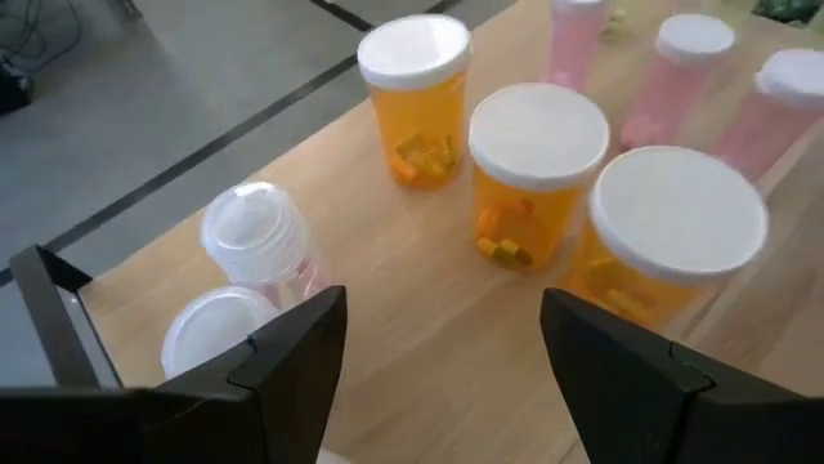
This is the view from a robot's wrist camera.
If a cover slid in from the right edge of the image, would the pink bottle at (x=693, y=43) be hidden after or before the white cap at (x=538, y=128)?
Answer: Before.
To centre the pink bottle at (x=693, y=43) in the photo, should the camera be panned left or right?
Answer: Right.
